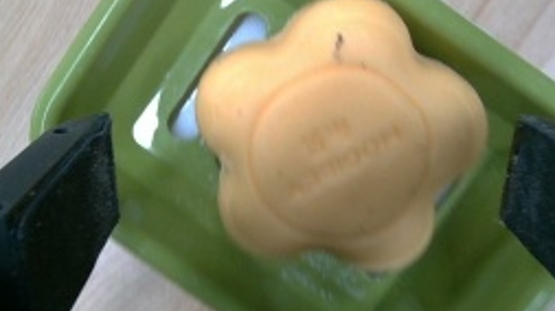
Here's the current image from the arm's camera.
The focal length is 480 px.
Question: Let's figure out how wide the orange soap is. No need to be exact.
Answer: Roughly 61 millimetres.

